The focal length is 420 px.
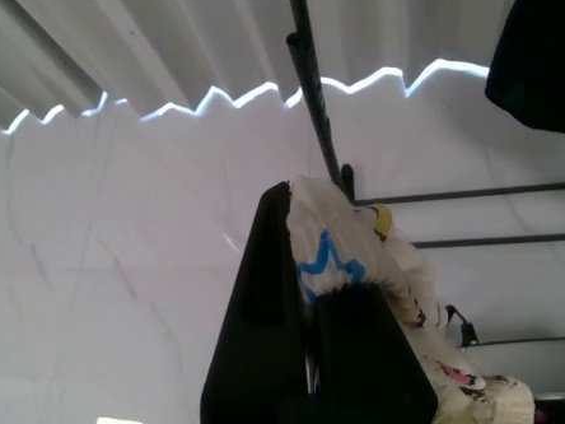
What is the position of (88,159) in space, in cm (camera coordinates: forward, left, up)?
(153.1, 74.3, 20.0)

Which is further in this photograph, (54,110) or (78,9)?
(54,110)

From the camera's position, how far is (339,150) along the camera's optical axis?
1.320 meters

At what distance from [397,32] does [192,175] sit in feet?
2.611

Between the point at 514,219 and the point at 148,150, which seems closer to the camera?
the point at 514,219

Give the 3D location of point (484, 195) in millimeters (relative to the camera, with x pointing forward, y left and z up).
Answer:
(1173, -562, 46)

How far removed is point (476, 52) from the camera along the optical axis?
4.293 feet

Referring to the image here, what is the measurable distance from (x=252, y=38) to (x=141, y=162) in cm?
58.5

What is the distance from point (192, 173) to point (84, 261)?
482mm

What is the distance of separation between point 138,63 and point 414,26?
89.4 centimetres

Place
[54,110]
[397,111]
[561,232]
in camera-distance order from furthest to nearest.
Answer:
[54,110] > [397,111] > [561,232]

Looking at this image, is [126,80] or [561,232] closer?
[561,232]

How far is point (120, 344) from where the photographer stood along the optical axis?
4.076 ft

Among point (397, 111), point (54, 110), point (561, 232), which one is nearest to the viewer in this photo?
point (561, 232)

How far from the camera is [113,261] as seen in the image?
135.7 cm

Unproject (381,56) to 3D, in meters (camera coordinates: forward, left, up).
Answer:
(1.365, -0.326, 0.512)

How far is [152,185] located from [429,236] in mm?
919

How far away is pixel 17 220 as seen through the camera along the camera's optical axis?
150.9cm

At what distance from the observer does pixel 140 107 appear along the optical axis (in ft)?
5.035

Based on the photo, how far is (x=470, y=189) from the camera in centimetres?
119.0

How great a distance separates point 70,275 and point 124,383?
432mm

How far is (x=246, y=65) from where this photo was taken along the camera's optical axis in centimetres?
139.6

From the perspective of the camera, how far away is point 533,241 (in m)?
1.105
